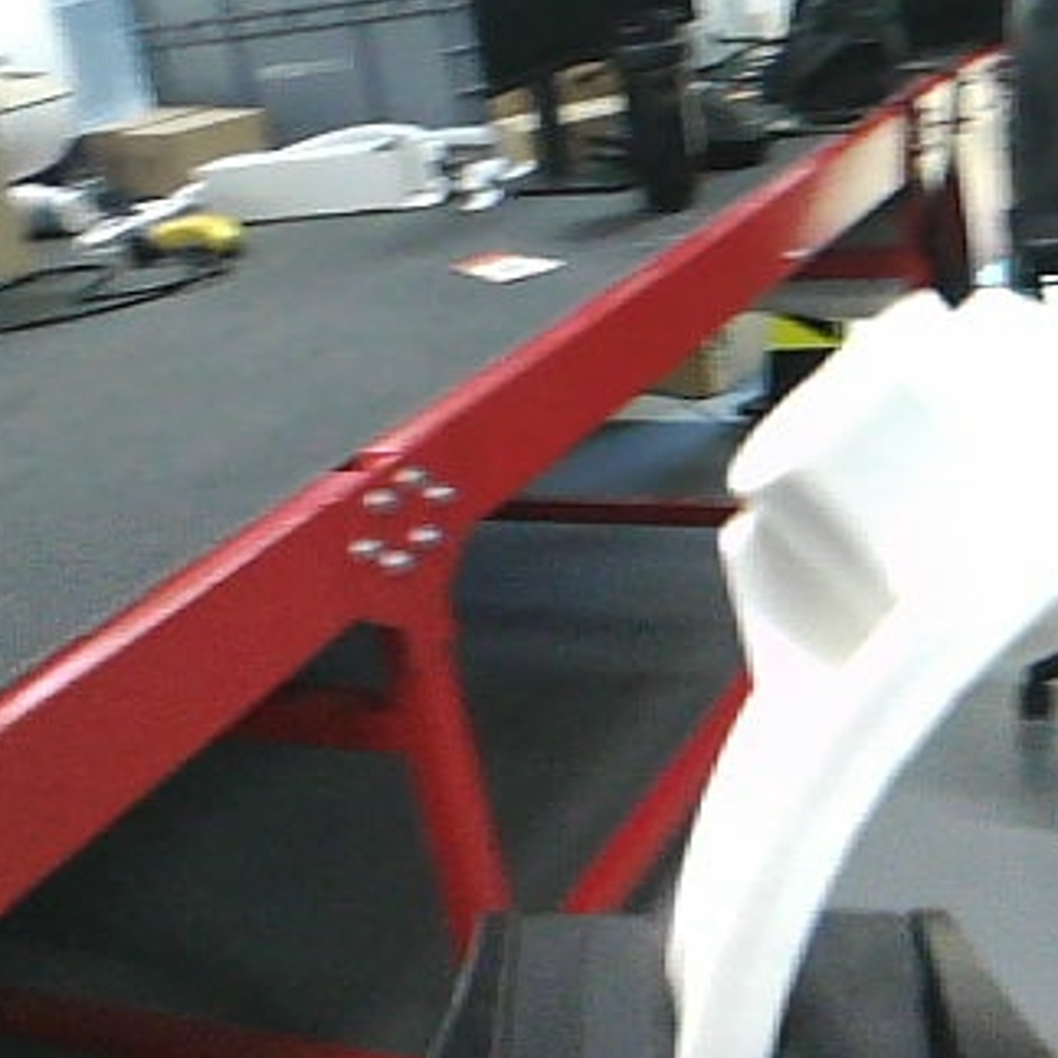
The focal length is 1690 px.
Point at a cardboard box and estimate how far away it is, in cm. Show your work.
Location: (145, 155)
Opposite edges: (104, 173), (263, 113)
Span in pixels = sqrt((263 - 104)**2 + (173 - 113)**2) = 170 px
Actual span ~ 25.1 cm
Depth = focal length * actual span / span in pixels = 1690 * 25.1 / 170 = 249.5 cm
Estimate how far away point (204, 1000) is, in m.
1.959
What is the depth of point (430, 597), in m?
1.292
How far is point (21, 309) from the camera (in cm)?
186.1
